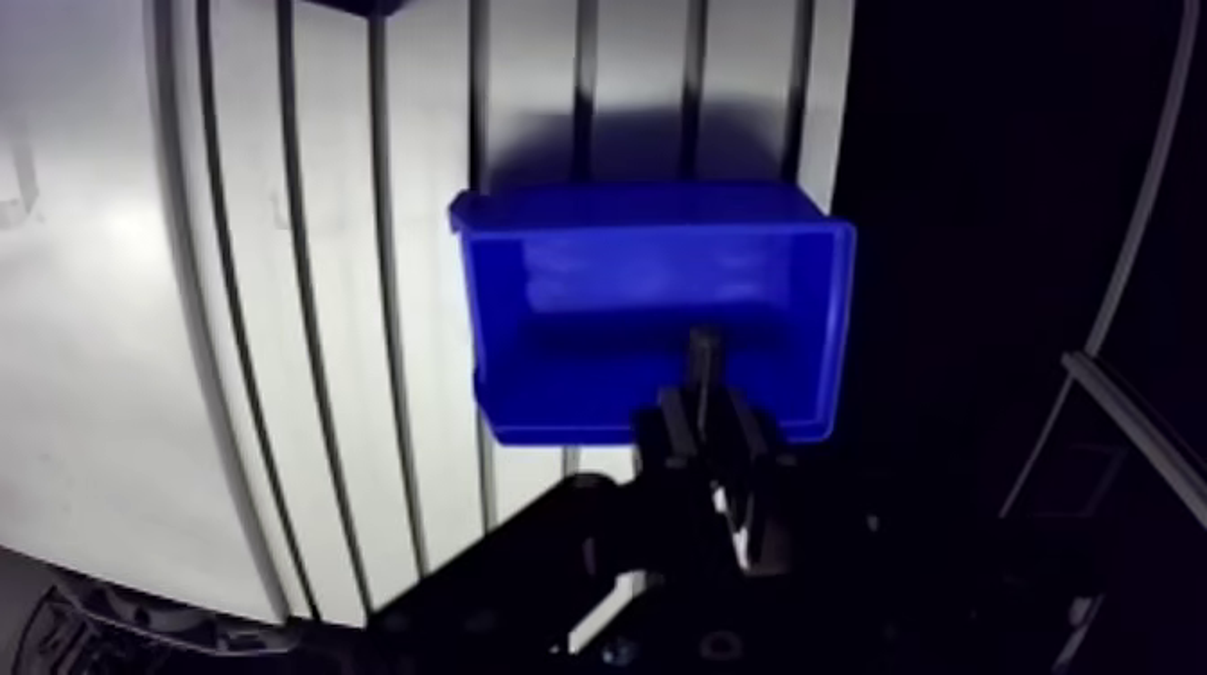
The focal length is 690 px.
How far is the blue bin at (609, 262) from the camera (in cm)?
31.3
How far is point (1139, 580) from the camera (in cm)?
153.7
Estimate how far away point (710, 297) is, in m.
0.346
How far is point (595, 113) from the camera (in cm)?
30.9
